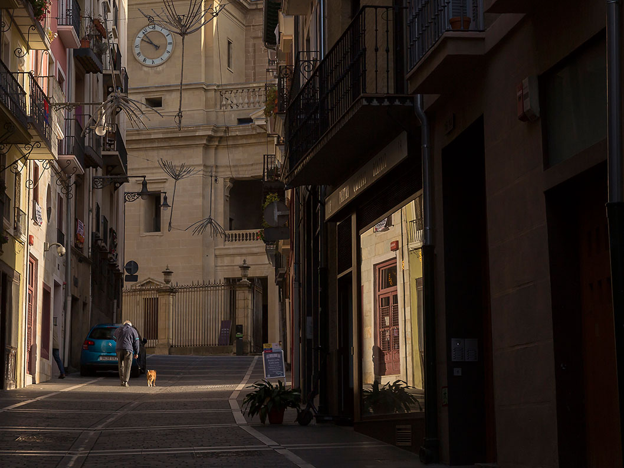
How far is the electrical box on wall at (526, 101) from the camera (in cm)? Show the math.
Endpoints: (528, 76), (530, 120)
Physical span ≈ 34.3 cm
Span in the image = √((530 - 528)² + (120 - 76)²) = 44 px
Focal length ≈ 1400 px
Distance = focal length · physical span / span in the image = 1400 · 34.3 / 44 = 1091.4 cm
